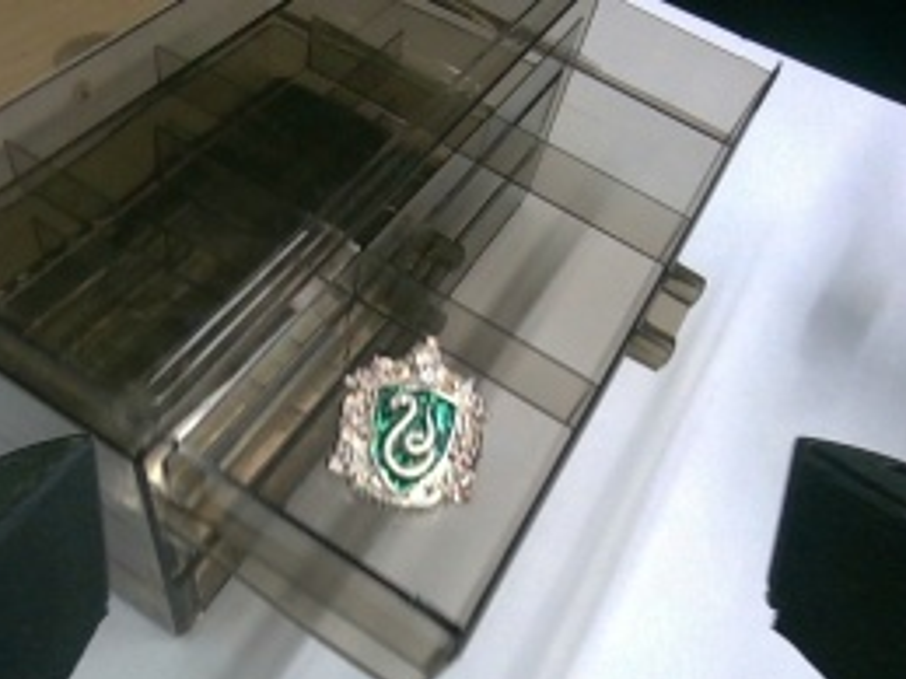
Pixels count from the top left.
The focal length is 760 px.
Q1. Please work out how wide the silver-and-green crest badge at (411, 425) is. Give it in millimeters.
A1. 32 mm

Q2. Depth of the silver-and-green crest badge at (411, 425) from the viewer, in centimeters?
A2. 17.0 cm

